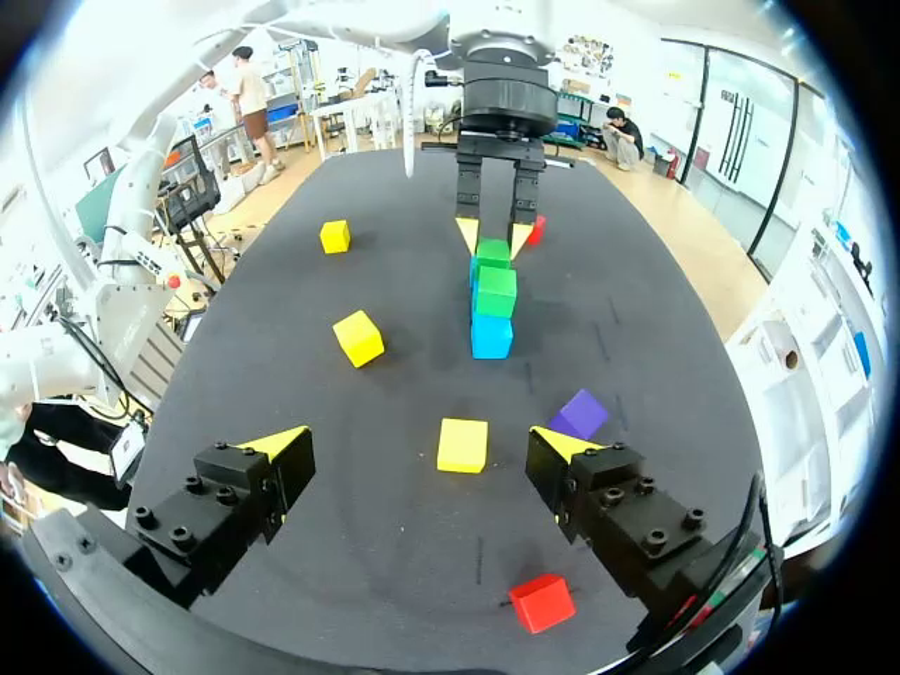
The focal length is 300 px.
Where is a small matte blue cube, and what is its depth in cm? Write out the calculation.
Position in the image: (492, 331)
Opposite edges: (471, 336), (512, 336)
Apparent span = 512 - 471 = 41 px
Actual span: about 3.3 cm
Depth = focal length * actual span / apparent span = 300 * 3.3 / 41 = 24.1 cm
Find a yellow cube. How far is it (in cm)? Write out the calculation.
Position in the image: (357, 333)
Opposite edges: (347, 317), (372, 359)
Apparent span = sqrt((372 - 347)^2 + (359 - 317)^2) = 49 px
Actual span: about 4.2 cm
Depth = focal length * actual span / apparent span = 300 * 4.2 / 49 = 25.7 cm
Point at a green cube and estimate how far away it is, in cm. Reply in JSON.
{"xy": [495, 291], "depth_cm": 22.3}
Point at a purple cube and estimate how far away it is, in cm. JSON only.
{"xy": [582, 415], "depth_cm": 18.4}
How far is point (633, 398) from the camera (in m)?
0.218
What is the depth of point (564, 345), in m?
0.260
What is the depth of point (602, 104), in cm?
274.4
